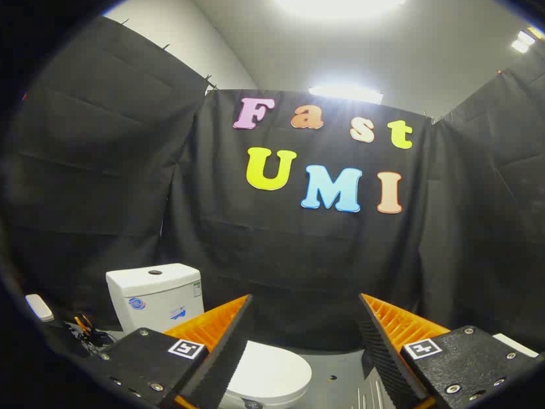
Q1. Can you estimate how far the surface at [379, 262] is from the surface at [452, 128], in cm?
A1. 112 cm.

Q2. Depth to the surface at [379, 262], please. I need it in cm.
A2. 108 cm.

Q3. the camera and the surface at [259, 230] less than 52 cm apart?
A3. No.

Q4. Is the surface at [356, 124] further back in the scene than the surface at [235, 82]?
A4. No.

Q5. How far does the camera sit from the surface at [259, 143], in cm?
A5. 145 cm.

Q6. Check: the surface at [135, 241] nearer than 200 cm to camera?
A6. Yes.

